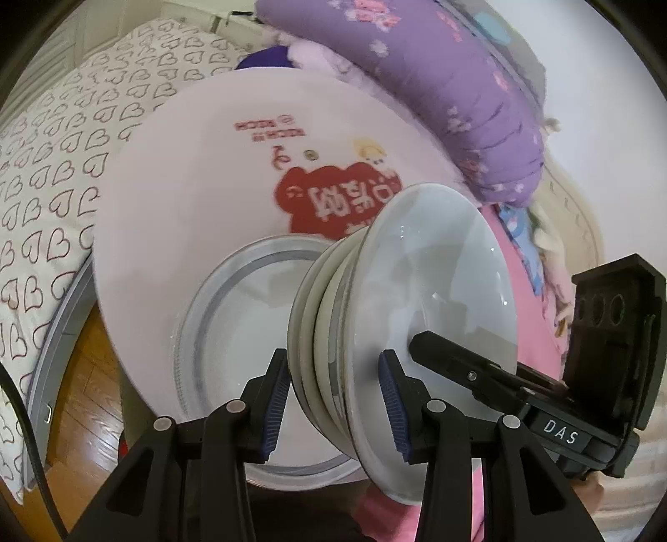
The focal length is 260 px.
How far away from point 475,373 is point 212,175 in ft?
0.98

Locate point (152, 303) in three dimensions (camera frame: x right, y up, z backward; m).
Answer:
(-0.157, -0.011, -0.203)

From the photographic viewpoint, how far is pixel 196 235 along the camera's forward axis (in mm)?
235

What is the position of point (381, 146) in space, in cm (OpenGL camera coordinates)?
(9.7, 26.9, -44.3)

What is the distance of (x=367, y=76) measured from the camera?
637 mm

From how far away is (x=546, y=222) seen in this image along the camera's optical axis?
1.10m

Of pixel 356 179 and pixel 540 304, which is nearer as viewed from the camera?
pixel 356 179

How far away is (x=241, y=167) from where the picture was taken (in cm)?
27.3

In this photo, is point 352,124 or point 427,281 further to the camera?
point 352,124

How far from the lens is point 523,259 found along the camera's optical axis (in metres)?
1.18

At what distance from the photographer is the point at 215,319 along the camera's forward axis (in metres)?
0.23

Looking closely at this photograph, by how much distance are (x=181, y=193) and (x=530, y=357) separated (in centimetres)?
157.3

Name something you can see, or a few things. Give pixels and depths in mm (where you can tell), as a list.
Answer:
- round white table (188, 188): 237 mm
- heart-patterned sheet (50, 167)
- purple quilt (438, 84): 525 mm

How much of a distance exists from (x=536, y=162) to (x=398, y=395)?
0.96m

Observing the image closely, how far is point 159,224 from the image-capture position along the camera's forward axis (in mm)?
216

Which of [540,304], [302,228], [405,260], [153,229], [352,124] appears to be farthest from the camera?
[540,304]

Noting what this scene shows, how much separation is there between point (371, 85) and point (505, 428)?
0.93 meters

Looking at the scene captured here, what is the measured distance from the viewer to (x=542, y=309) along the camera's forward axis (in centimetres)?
134.3
